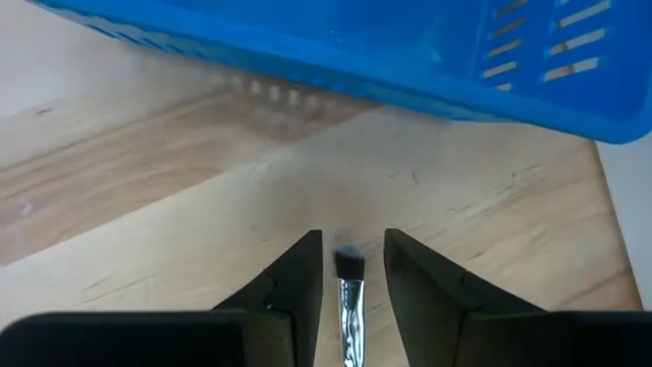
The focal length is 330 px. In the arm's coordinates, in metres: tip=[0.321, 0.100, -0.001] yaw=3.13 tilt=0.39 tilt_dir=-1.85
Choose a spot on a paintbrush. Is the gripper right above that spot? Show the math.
Paintbrush: at (348, 291)
Going straight down, the gripper lands at: (353, 240)
Offset right in the image ≈ -0.002 m
Offset up in the image ≈ -0.018 m
Image right, in the arm's axes = (cos(yaw), sin(yaw)) = (cos(3.13), sin(3.13)) = (-1.000, 0.012)
Image up, in the arm's axes = (-sin(yaw), cos(yaw)) = (-0.012, -1.000)
Move = offset right · image right + offset up · image up = -0.002 · (-1.000, 0.012) + (-0.018) · (-0.012, -1.000) = (0.002, 0.018) m
Goal = tip + move = (0.321, 0.100) + (0.002, 0.018) = (0.323, 0.118) m
Distance to move = √(0.002² + 0.018²) = 0.018 m
Lined up (within 0.02 m)? 0.018 < 0.02, so yes
